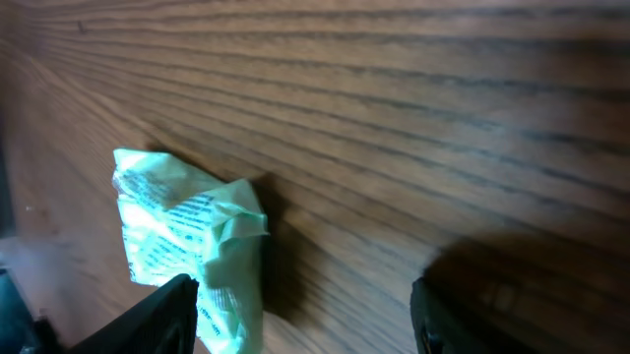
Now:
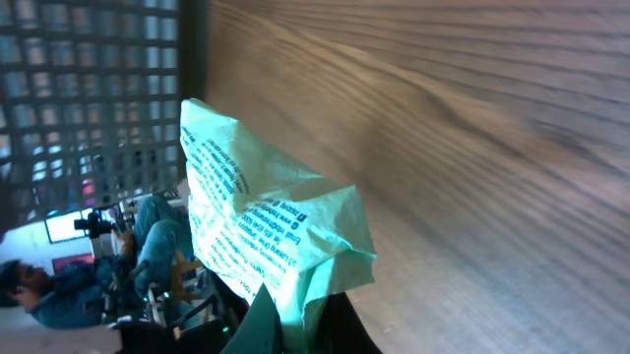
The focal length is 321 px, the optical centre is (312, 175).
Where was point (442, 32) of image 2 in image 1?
[159, 87]
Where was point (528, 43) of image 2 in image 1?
[210, 100]
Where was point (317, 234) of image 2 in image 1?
moved
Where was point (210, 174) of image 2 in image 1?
moved
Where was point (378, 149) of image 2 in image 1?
hidden
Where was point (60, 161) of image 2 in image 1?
out of view
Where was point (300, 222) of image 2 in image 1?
moved
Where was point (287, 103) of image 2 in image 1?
[72, 153]
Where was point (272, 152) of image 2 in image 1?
moved
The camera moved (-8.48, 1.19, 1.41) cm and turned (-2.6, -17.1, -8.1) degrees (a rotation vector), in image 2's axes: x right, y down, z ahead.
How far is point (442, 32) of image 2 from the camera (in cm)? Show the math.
Match in image 1: (159, 87)
Lens distortion: small
Without the rotation = (159, 87) rotated by (2.6, 17.1, 8.1) degrees = (277, 66)
Disparity in x = 277 - 442 = -165 px
Pixels from centre = 277 - 312 = -35 px
Depth = (focal length * move right - pixels from centre * move ahead) / disparity = (321 * (-8.48) - (-35) * 1.41) / (-165) = (-2722.08 - (-49.35)) / (-165) = -2672.73 / (-165) = 16.2 cm
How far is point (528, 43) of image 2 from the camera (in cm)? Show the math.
Match in image 1: (210, 100)
Lens distortion: small
Without the rotation = (210, 100) rotated by (2.6, 17.1, 8.1) degrees = (320, 81)
Disparity in x = 320 - 528 = -208 px
Pixels from centre = 320 - 312 = 8 px
Depth = (focal length * move right - pixels from centre * move ahead) / disparity = (321 * (-8.48) - 8 * 1.41) / (-208) = (-2722.08 - 11.28) / (-208) = -2733.36 / (-208) = 13.1 cm
